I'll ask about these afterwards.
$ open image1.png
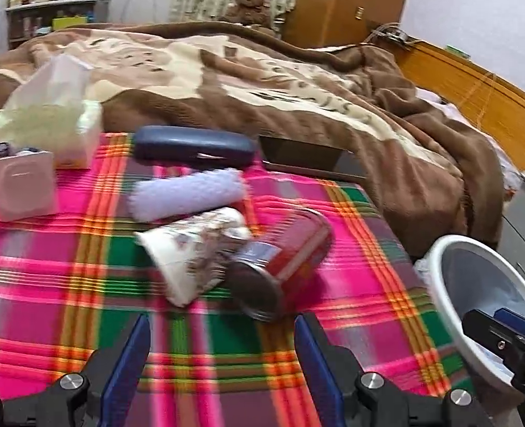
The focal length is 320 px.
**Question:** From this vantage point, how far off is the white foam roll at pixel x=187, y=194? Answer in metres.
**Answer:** Approximately 0.273 meters.

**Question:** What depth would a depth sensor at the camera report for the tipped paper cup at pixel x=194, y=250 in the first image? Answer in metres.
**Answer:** Approximately 0.215 meters.

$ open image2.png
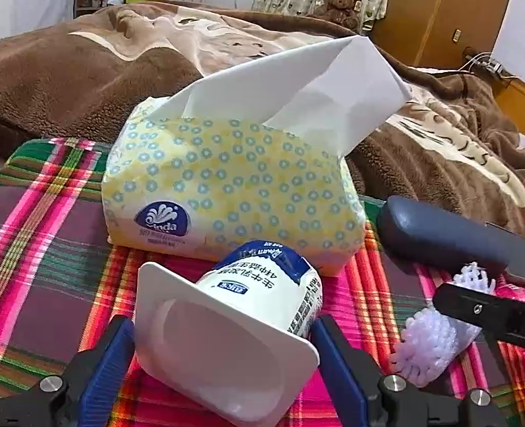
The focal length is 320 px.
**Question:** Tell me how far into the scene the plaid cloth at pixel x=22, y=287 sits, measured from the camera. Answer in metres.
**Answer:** Approximately 0.121 meters.

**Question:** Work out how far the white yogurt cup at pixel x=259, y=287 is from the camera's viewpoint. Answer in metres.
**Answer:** Approximately 0.101 meters.

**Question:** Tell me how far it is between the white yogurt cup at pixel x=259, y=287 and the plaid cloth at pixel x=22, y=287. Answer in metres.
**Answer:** Approximately 0.119 meters.

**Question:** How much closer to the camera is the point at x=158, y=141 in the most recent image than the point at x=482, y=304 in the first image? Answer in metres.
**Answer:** 0.255 meters.

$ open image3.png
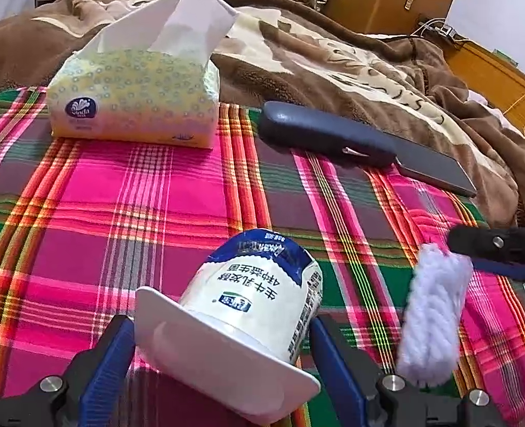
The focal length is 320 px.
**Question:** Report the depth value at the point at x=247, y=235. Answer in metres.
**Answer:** Approximately 0.127 meters.

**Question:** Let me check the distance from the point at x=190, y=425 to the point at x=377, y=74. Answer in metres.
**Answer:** Approximately 0.918 meters.

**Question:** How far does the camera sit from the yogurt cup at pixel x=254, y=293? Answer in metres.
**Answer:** Approximately 0.103 meters.

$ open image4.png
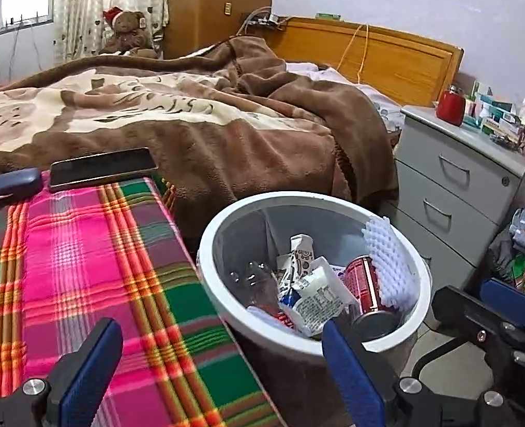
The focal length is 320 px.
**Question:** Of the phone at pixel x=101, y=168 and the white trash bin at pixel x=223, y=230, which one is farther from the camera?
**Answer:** The phone.

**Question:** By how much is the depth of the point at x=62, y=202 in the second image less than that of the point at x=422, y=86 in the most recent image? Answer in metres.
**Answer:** 0.892 meters.

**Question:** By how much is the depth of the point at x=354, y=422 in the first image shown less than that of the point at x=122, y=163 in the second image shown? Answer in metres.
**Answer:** 0.066 meters.

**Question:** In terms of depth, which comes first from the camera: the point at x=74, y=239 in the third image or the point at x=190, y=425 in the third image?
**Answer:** The point at x=190, y=425 in the third image.

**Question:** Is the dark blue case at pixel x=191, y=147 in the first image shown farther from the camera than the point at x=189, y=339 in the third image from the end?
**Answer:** Yes.

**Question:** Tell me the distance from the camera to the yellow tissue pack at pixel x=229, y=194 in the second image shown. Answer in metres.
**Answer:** Approximately 0.144 meters.

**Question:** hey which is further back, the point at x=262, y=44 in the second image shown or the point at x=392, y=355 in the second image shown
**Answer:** The point at x=262, y=44 in the second image shown.

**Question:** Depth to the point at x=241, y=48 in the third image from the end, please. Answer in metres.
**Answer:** Approximately 0.778 meters.

